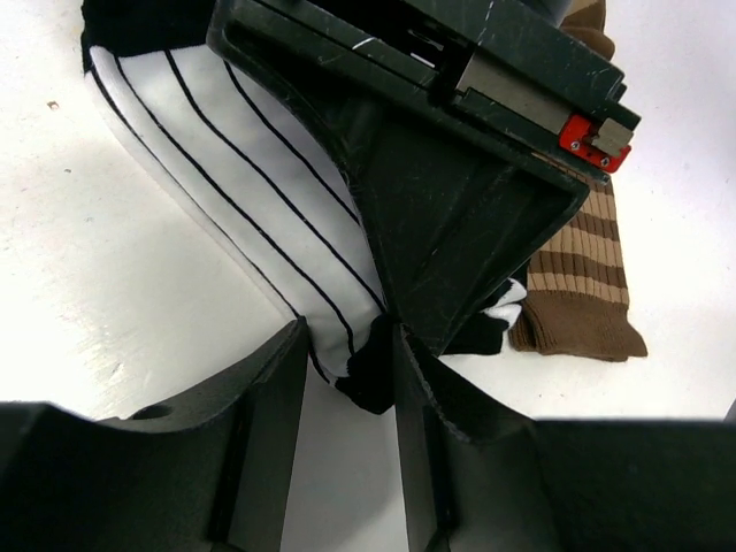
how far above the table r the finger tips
1.8 cm.
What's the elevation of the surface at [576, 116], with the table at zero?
9.3 cm.
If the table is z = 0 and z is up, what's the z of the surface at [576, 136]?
9.0 cm.
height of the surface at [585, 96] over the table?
9.7 cm.
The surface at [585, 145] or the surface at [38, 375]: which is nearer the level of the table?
The surface at [38, 375].
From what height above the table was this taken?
15.7 cm.
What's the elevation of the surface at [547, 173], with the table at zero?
8.2 cm.
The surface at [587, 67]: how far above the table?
10.0 cm.
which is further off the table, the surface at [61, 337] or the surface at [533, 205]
The surface at [533, 205].
